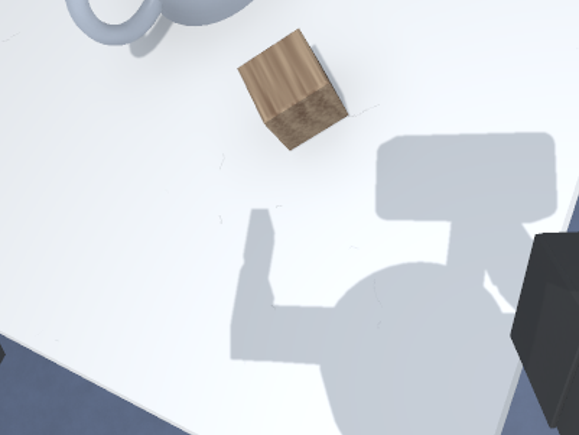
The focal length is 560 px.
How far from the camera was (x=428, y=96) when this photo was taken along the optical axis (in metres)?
0.248

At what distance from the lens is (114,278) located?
0.929 feet

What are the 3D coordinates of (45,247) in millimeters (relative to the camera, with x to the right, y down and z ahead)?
(-130, 16, 306)

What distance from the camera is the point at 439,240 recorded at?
0.748 feet

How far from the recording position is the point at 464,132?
23.7 centimetres

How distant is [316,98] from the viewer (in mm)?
239

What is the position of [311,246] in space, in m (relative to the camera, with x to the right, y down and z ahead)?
(0.010, 0.013, 0.249)

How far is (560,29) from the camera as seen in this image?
0.234 metres

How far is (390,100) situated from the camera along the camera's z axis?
0.254 metres

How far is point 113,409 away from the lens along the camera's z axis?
1271mm
